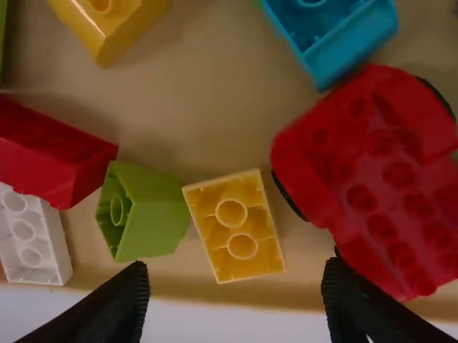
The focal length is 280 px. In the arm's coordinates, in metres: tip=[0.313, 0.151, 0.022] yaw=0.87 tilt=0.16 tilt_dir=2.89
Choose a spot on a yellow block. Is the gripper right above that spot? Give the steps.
Yellow block: pixel (227, 206)
Spot straight below the gripper: (240, 234)
Gap right in the image ≈ -0.006 m
Gap up in the image ≈ 0.012 m
Image right, in the arm's axes = (cos(yaw), sin(yaw)) = (cos(0.87), sin(0.87)) = (0.645, 0.764)
Image up, in the arm's axes = (-sin(yaw), cos(yaw)) = (-0.764, 0.645)
Move = gap right × image right + gap up × image up = -0.006 × (0.645, 0.764) + 0.012 × (-0.764, 0.645) = (-0.013, 0.003) m
New position = tip + move = (0.313, 0.151) + (-0.013, 0.003) = (0.300, 0.154) m
Length of the move = √((-0.013)² + 0.003²) = 0.013 m
Lined up (within 0.02 m)? 0.013 < 0.02, so yes
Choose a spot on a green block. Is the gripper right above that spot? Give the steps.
Green block: pixel (142, 216)
Spot straight below the gripper: (240, 234)
Gap right in the image ≈ -0.040 m
Gap up in the image ≈ 0.011 m
Image right, in the arm's axes = (cos(yaw), sin(yaw)) = (cos(0.87), sin(0.87)) = (0.645, 0.764)
Image up, in the arm's axes = (-sin(yaw), cos(yaw)) = (-0.764, 0.645)
Move = gap right × image right + gap up × image up = -0.040 × (0.645, 0.764) + 0.011 × (-0.764, 0.645) = (-0.034, -0.023) m
New position = tip + move = (0.313, 0.151) + (-0.034, -0.023) = (0.279, 0.128) m
Length of the move = √((-0.034)² + (-0.023)²) = 0.041 m
Lined up (within 0.02 m)? 0.041 ≥ 0.02, so no
